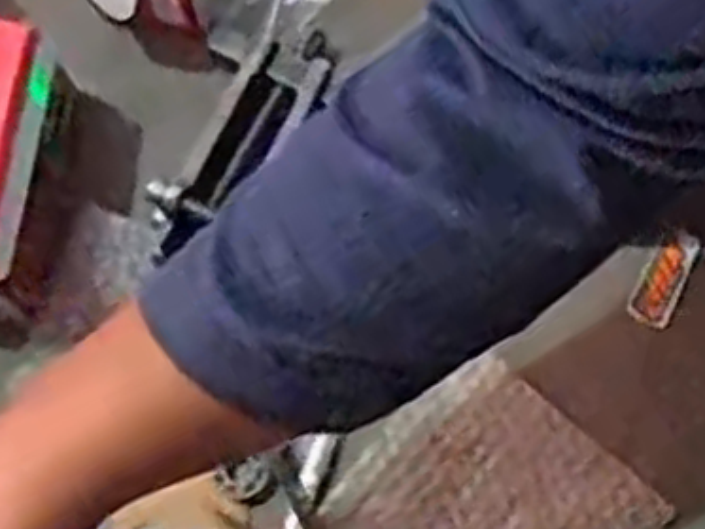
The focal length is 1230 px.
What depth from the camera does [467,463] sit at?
0.584m

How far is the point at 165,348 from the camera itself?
1.274 feet

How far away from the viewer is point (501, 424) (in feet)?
1.934

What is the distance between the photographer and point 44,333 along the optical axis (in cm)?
59.8

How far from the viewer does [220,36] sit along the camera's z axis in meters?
0.634

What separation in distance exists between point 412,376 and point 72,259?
247 millimetres

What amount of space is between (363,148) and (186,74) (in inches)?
11.26

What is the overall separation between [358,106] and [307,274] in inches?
2.21

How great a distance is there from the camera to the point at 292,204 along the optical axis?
393mm

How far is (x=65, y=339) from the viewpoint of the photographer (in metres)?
0.602

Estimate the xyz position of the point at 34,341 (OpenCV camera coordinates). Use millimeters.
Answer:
(-152, 37, 596)

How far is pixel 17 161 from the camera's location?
0.566m

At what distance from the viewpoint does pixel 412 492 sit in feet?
1.899

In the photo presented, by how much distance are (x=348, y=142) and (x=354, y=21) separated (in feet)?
0.847

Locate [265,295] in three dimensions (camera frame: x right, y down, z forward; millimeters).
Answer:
(-27, 10, 388)

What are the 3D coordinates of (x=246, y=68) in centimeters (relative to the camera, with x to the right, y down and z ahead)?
(-5.2, -9.6, 63.1)
